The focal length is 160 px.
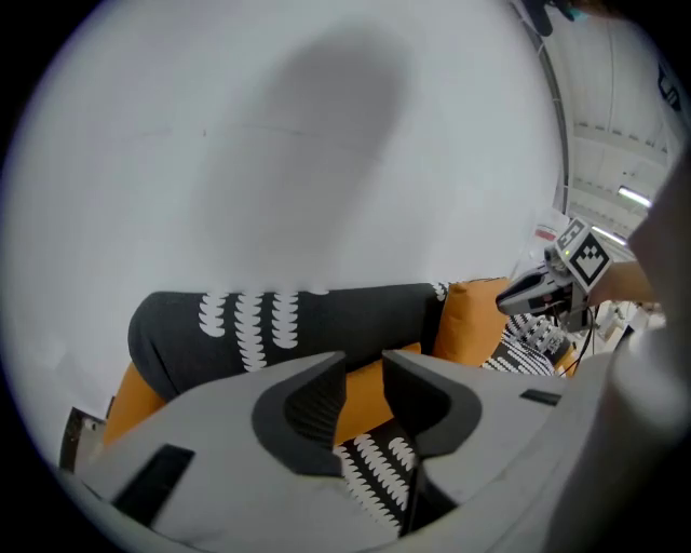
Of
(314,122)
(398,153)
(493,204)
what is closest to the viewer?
(314,122)

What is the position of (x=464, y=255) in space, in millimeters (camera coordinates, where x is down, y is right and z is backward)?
(-66, 435, -557)

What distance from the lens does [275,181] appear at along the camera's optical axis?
0.230 metres

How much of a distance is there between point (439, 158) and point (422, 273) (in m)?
0.332

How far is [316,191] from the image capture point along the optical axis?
0.266 m

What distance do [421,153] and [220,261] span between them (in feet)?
1.537

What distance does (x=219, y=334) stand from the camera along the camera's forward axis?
0.226 metres

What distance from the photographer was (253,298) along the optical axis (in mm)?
277

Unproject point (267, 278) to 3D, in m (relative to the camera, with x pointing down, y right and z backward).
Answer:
(0.011, -0.162, -0.289)

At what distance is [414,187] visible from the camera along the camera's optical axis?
1.123 ft

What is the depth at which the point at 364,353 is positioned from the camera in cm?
37.2

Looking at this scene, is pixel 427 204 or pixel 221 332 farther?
pixel 427 204

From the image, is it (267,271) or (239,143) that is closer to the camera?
(239,143)

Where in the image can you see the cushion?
(365, 398)

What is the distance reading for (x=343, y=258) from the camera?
0.349 m

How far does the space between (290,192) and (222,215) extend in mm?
118

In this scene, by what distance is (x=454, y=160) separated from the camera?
1.145 ft

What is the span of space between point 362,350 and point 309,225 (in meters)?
0.305
